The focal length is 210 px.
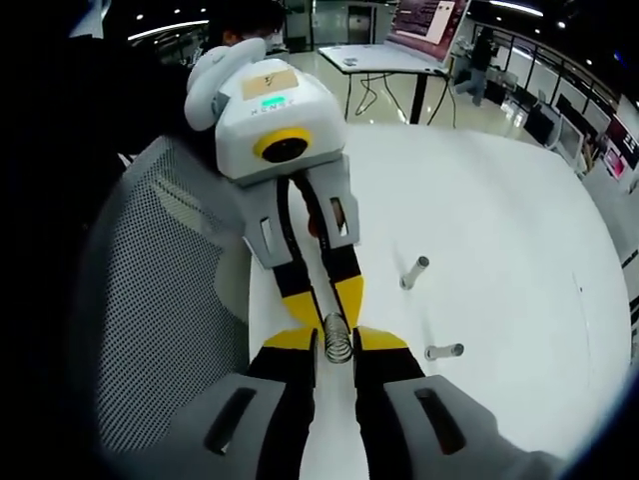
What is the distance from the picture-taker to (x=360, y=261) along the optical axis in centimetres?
24.7

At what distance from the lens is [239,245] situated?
0.27 meters

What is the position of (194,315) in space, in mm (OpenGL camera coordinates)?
(-137, -80, -177)

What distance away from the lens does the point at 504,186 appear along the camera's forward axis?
31.6cm

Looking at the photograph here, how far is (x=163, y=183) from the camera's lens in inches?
6.49

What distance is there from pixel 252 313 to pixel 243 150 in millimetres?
193

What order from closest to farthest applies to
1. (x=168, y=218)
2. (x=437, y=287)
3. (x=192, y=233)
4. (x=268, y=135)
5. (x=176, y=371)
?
(x=268, y=135)
(x=176, y=371)
(x=168, y=218)
(x=192, y=233)
(x=437, y=287)

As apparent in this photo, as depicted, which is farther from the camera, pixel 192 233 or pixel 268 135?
pixel 192 233

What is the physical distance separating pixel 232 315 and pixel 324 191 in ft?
0.62

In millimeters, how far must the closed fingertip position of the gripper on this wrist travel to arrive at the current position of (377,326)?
96

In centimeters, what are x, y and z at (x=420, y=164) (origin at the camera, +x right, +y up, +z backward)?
(17.2, 13.5, -34.6)

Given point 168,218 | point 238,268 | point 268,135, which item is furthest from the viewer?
point 238,268

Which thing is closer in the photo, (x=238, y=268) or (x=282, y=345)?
(x=282, y=345)

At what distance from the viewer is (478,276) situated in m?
0.22

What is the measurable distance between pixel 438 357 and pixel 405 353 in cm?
12.6

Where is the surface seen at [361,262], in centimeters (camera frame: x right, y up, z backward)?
(4.1, -2.8, -24.6)

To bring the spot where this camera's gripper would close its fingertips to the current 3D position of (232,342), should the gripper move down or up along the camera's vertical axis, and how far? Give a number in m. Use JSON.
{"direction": "down", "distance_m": 0.061}

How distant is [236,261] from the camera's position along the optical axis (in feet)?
0.84

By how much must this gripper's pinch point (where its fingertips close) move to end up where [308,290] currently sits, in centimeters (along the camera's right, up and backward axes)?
(-1.7, 2.6, -1.5)

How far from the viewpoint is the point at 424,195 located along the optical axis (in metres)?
0.30

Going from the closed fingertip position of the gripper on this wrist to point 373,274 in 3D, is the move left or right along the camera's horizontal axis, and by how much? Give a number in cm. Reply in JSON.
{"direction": "right", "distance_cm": 5.0}

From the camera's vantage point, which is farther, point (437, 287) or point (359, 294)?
point (437, 287)

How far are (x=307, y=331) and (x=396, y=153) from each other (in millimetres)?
364

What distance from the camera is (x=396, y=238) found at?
26.1 cm

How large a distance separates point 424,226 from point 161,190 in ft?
1.06

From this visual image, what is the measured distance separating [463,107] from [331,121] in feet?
11.21

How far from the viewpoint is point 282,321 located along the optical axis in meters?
0.21
